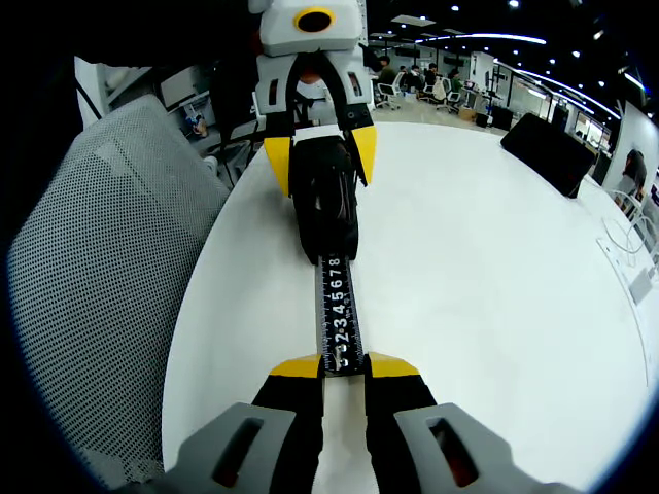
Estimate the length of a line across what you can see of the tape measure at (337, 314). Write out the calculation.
Physical size ≈ 2.4 cm
Edges: (319, 317), (356, 313)
Size in pixels = √((356 − 319)² + (317 − 313)²) = 37 px
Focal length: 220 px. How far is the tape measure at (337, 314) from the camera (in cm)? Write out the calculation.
Depth = focal length × physical size ÷ size in pixels = 220 × 2.4 ÷ 37 = 14.3 cm
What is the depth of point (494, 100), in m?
2.734
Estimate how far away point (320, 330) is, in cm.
13.8
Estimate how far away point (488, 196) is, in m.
0.230
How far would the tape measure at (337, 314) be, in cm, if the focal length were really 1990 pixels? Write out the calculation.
Depth = focal length × physical size ÷ size in pixels = 1990 × 2.4 ÷ 37 = 129.1 cm
